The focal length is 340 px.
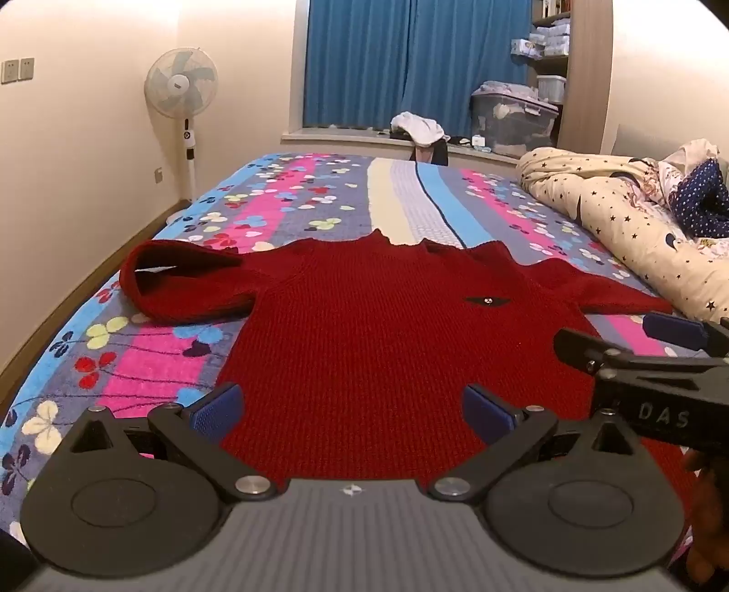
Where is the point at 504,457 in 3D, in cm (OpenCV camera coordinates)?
(3.5, 3.6, 6.9)

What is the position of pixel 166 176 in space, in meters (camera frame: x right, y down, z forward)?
(-1.257, -0.847, 1.892)

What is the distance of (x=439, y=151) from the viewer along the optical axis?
1.890 meters

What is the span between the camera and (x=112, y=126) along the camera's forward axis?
1.263m

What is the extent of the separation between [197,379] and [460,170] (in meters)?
1.496

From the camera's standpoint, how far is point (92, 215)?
1293 millimetres

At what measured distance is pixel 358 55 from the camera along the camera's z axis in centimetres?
209.3

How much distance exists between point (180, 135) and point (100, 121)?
1.966 feet

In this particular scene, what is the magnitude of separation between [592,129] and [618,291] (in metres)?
2.146

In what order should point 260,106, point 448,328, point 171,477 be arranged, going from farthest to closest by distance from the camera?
point 260,106
point 448,328
point 171,477

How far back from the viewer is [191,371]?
0.245 meters

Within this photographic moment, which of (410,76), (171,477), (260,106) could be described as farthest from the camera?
(410,76)

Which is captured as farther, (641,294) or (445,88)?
(445,88)

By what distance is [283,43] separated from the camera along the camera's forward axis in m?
1.557

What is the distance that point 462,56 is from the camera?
2.037 metres

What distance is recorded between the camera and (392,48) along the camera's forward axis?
2044 mm

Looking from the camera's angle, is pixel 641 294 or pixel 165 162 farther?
pixel 165 162

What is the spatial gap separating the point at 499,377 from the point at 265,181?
2.456 feet

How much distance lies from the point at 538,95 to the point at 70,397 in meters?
2.757

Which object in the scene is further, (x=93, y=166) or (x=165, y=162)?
(x=165, y=162)

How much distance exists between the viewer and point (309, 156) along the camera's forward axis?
3.969 feet

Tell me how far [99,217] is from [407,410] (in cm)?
184.5

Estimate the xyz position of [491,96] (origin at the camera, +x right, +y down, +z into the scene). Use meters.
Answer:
(0.944, -1.437, 1.885)
